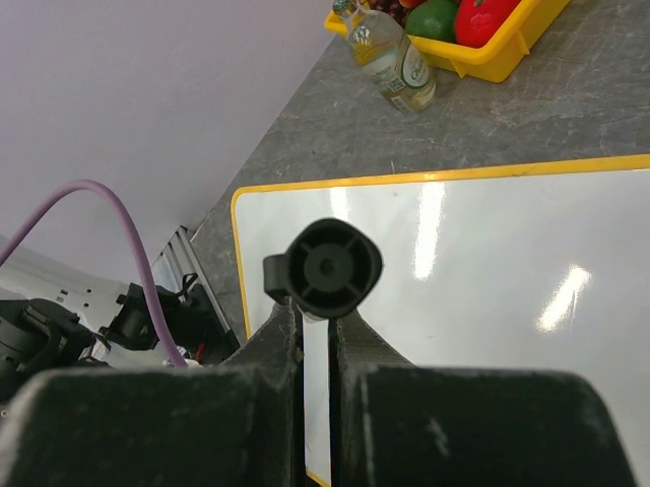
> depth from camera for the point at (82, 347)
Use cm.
~33.9 cm
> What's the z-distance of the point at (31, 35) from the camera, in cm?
~60.5 cm
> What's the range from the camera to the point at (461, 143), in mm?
~454 mm
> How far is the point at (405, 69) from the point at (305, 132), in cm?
~25.7 cm
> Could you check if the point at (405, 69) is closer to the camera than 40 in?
yep
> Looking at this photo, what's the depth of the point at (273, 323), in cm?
~10.5 cm
